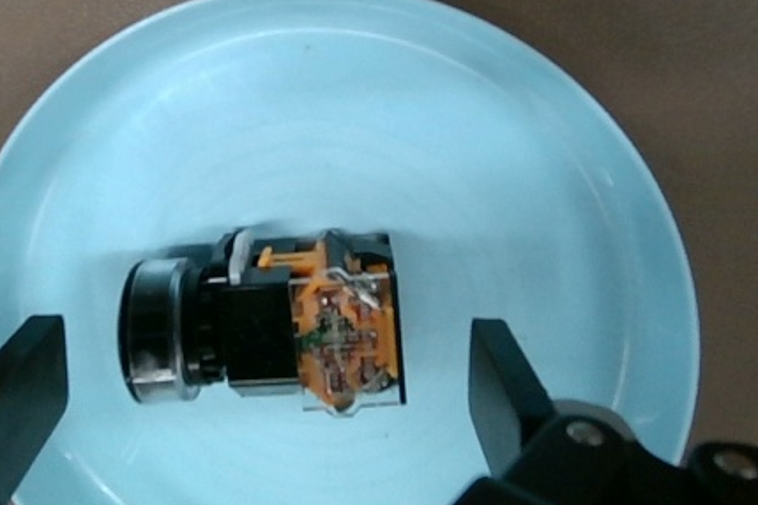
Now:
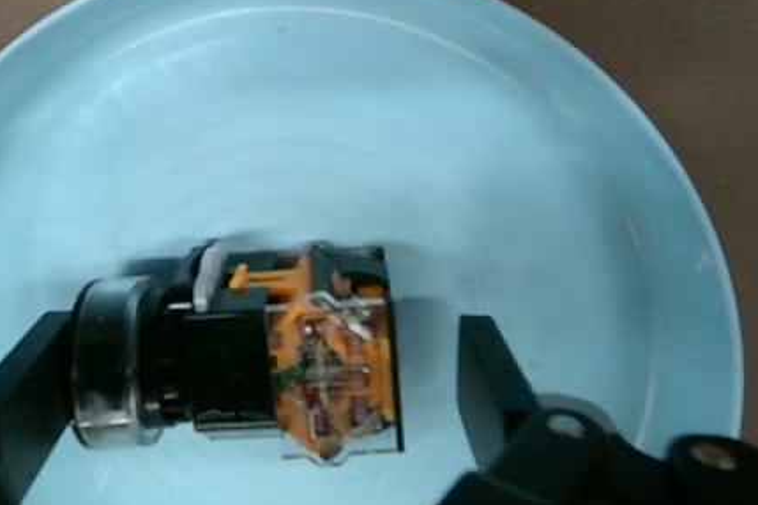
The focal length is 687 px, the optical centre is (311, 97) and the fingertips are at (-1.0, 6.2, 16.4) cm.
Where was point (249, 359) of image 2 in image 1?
[275, 325]
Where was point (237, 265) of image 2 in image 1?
[263, 248]
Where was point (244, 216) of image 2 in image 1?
[271, 207]
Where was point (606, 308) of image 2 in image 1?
[584, 288]
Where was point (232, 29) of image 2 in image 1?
[265, 47]
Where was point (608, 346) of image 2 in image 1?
[585, 319]
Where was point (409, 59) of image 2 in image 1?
[417, 73]
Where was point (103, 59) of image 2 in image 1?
[153, 73]
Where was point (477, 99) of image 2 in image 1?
[475, 108]
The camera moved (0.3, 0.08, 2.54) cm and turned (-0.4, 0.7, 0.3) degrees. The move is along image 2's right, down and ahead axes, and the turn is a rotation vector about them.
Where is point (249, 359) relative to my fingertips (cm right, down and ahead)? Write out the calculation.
Match in image 1: (275, 325)
Lens distortion: small
With the camera's turn undone = (275, 325) rotated by (0.4, -0.7, -0.3) degrees = (268, 320)
Parallax in y = 320 - 359 = -39 px
Pixels from centre = 320 - 97 = 223 px
Depth = (focal length * move down - pixels from centre * move ahead) / parallax = (687 * 0.08 - 223 * 2.54) / (-39) = (54.96 - 566.42) / (-39) = -511.46 / (-39) = 13.1 cm
Right of the camera = (x - centre x) * depth / focal length = (249 - 311) * 13.1 / 687 = -1.2 cm
Down from the camera = (y - centre y) * depth / focal length = (359 - 97) * 13.1 / 687 = 5.0 cm
Offset = (right, down, depth) - fingertips = (-1.2, 5.0, 13.1) - (-1.0, 6.2, 16.4) = (-0.2, -1.2, -3.3) cm
If I closed now, would that point be between the fingertips? maybe
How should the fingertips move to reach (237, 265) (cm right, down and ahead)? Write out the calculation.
Match in image 1: (263, 248)
Lens distortion: small
With the camera's turn undone = (263, 248) rotated by (0.4, -0.7, -0.3) degrees = (255, 243)
Parallax in y = 243 - 265 = -22 px
Pixels from centre = 243 - 97 = 146 px
Depth = (focal length * move down - pixels from centre * move ahead) / parallax = (687 * 0.08 - 146 * 2.54) / (-22) = (54.96 - 370.84) / (-22) = -315.88 / (-22) = 14.4 cm
Right of the camera = (x - centre x) * depth / focal length = (237 - 311) * 14.4 / 687 = -1.6 cm
Down from the camera = (y - centre y) * depth / focal length = (265 - 97) * 14.4 / 687 = 3.5 cm
Offset = (right, down, depth) - fingertips = (-1.6, 3.5, 14.4) - (-1.0, 6.2, 16.4) = (-0.6, -2.7, -2.0) cm
If I closed now, would that point be between the fingertips? no
